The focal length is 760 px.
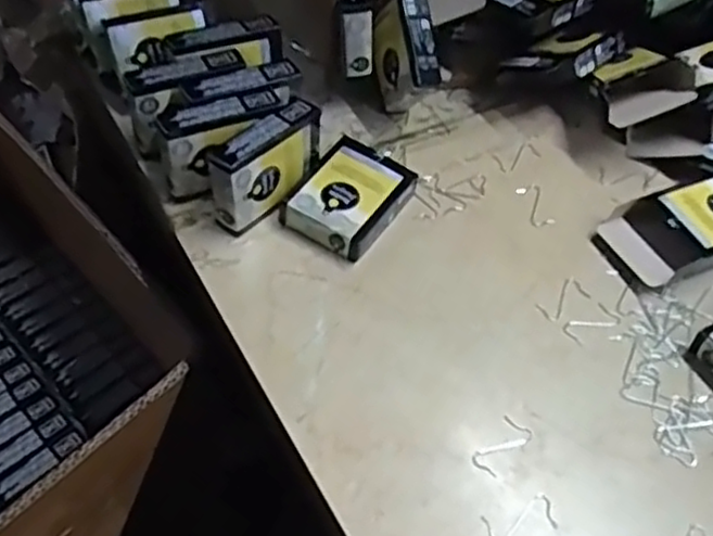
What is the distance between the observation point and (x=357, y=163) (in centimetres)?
47.4

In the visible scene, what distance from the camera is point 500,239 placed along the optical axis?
470mm

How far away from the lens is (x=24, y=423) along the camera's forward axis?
21.59 inches

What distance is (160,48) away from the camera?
49.1 cm

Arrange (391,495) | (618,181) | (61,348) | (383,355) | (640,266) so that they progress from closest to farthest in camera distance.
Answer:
1. (391,495)
2. (383,355)
3. (640,266)
4. (618,181)
5. (61,348)

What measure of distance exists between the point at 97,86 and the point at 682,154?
1.337 feet

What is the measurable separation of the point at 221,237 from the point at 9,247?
0.894ft

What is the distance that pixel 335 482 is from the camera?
1.196 feet

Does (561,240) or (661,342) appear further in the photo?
(561,240)

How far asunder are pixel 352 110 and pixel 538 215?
15.1 centimetres

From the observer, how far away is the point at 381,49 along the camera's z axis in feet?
1.680

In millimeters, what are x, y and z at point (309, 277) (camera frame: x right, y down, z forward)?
(-27, 5, 441)

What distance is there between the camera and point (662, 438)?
39.1cm

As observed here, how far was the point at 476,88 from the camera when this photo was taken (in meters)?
0.562

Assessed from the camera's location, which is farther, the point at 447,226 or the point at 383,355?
the point at 447,226

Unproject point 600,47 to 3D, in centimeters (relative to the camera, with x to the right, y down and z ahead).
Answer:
(16.9, -15.3, 52.3)

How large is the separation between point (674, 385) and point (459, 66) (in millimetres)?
275

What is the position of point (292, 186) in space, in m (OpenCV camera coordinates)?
(-0.039, -0.050, 0.462)

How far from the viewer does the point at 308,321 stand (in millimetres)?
420

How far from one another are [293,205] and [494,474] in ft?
0.624

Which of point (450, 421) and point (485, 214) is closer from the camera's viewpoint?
point (450, 421)

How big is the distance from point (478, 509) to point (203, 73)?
11.62 inches

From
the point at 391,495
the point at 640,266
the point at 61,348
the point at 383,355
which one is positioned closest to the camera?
the point at 391,495
